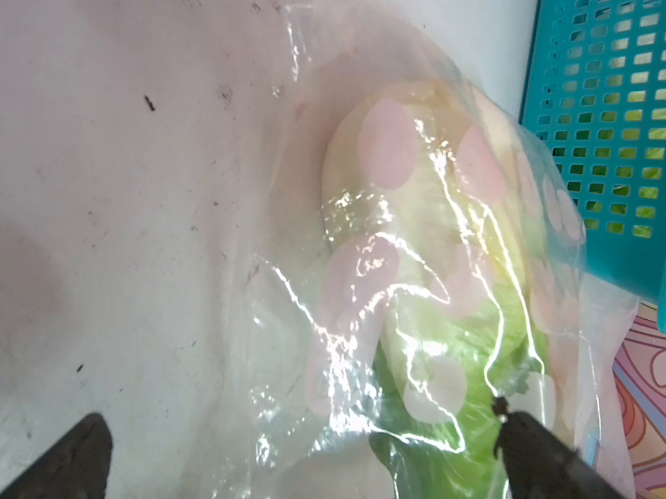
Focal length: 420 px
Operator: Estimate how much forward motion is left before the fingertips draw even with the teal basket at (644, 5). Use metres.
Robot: Approximately 0.211 m.
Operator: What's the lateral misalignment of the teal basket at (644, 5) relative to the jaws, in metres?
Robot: 0.204 m right.
